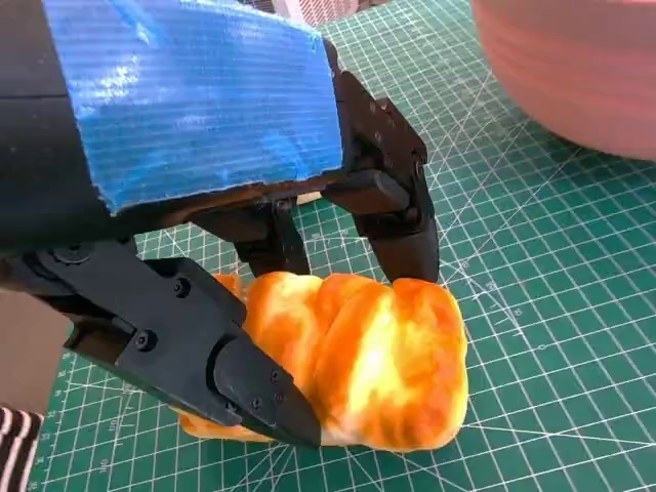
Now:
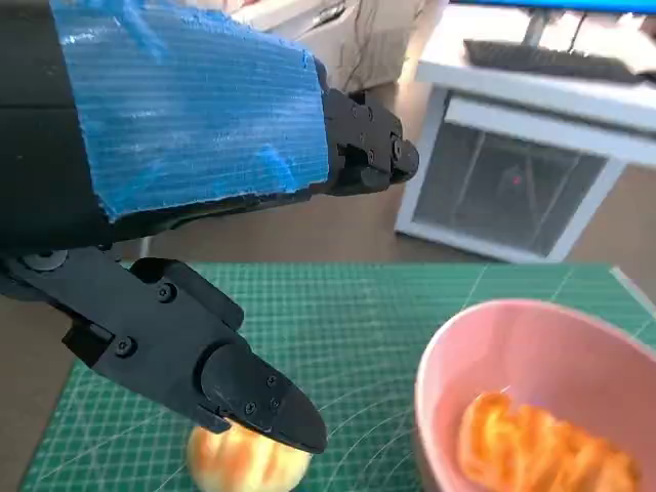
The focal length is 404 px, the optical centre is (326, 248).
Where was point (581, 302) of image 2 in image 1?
out of view
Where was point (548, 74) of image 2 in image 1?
out of view
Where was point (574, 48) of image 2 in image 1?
out of view
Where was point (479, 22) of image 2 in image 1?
out of view
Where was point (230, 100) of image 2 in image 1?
moved
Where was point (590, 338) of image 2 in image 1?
out of view
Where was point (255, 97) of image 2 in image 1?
moved
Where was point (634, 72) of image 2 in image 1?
out of view
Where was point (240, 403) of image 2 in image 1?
on the gripper
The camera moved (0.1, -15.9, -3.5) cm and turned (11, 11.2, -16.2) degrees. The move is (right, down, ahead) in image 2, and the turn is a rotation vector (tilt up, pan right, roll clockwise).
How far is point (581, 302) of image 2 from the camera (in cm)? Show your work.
Match in image 1: out of view, so can't triangulate
Depth ≈ 43.9 cm
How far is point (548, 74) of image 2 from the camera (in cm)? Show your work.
Match in image 1: out of view, so can't triangulate
Depth ≈ 89.0 cm
